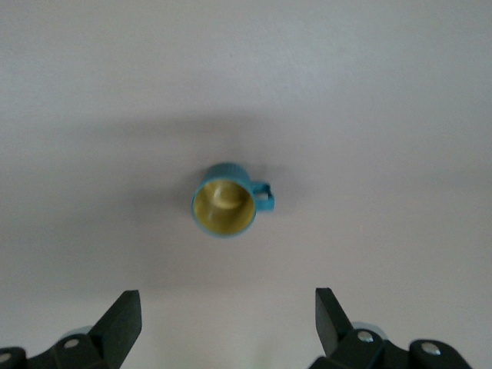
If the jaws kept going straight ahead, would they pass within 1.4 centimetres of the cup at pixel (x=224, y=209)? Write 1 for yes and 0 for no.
0
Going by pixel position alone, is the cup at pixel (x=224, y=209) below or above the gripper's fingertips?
above
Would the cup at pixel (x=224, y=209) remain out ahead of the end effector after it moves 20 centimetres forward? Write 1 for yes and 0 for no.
1
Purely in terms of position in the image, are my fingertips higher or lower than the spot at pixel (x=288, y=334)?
higher
